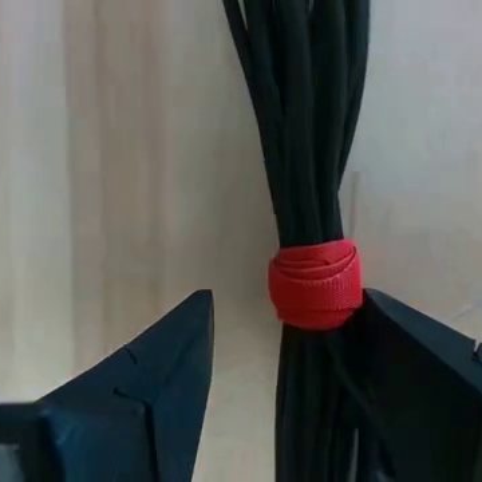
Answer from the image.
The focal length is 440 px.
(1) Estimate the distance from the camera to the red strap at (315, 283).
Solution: About 4.0 in
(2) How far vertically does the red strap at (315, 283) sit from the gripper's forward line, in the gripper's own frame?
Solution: 0.4 in up
